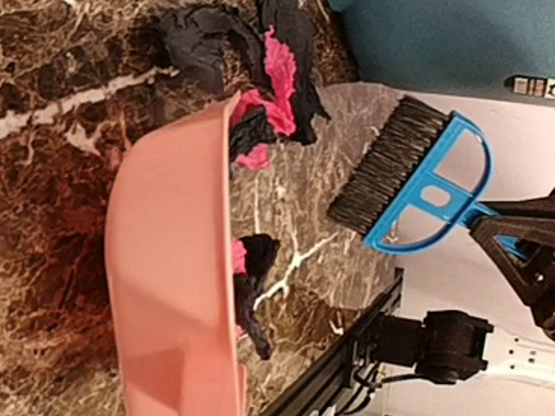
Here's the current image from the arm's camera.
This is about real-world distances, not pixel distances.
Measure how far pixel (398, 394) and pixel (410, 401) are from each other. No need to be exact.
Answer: Approx. 3 centimetres
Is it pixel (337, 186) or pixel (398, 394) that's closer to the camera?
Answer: Pixel (337, 186)
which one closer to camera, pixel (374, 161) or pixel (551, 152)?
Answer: Pixel (374, 161)
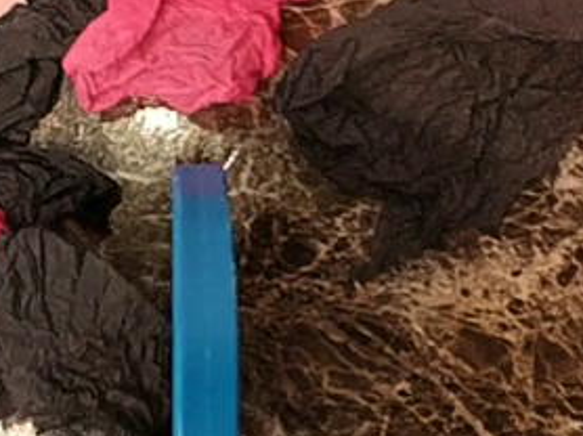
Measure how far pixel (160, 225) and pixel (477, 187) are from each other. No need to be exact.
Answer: Approx. 8 centimetres
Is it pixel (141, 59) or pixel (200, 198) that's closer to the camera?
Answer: Pixel (200, 198)
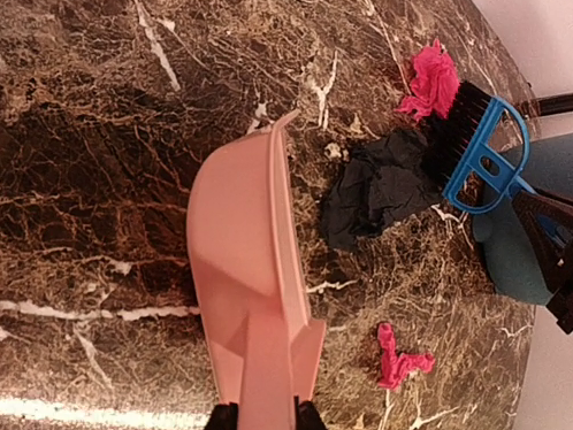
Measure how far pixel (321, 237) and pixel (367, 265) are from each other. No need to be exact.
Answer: Approx. 6 centimetres
